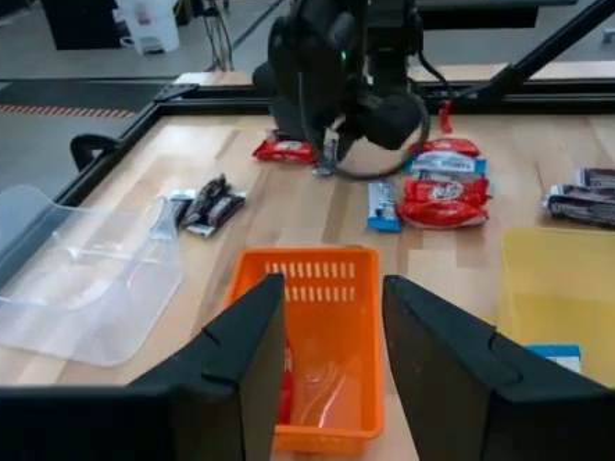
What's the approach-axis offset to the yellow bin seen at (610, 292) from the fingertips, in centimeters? About 22.0 cm along the axis.
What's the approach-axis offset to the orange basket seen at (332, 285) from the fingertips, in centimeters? About 24.1 cm along the axis.
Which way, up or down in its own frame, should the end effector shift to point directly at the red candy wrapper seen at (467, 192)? You'd move down.
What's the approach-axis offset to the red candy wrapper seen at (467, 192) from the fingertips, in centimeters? About 35.2 cm along the axis.
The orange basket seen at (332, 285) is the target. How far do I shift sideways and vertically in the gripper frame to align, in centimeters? Move the gripper 2.1 cm to the right and 13.0 cm down.
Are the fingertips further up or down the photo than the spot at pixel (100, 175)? In the photo, the fingertips appear further down.
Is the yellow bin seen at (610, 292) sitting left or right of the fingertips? Should be right.
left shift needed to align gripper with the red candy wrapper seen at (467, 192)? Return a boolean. false
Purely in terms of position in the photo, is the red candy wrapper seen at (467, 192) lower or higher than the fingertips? In the photo, the red candy wrapper seen at (467, 192) appears higher than the fingertips.
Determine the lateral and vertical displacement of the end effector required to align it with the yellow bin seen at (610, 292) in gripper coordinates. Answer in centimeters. The in-plane displacement from the gripper axis to the yellow bin seen at (610, 292) amounts to 24.3 cm to the right and 12.5 cm down.
